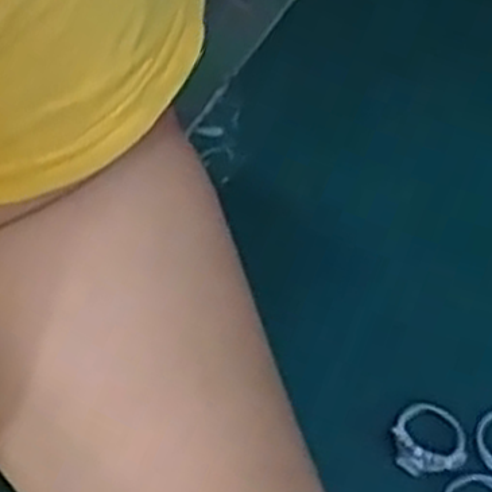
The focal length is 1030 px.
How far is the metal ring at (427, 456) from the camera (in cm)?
30.9
